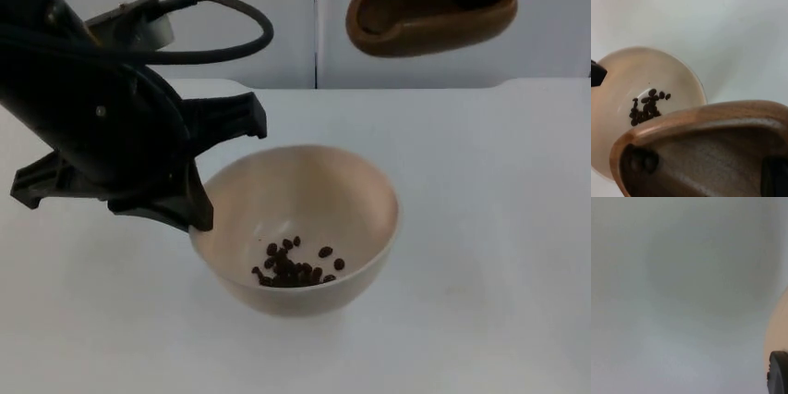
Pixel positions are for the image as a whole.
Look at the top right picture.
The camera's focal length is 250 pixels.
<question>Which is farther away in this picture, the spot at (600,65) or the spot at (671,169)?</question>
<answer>the spot at (600,65)</answer>
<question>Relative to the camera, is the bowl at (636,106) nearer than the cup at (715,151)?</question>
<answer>no</answer>
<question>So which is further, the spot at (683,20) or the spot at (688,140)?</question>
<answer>the spot at (683,20)</answer>
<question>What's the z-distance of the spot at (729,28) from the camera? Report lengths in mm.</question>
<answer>approximately 415 mm</answer>
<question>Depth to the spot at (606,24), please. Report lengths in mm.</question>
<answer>approximately 437 mm</answer>
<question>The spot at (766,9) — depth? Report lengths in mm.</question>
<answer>approximately 412 mm</answer>
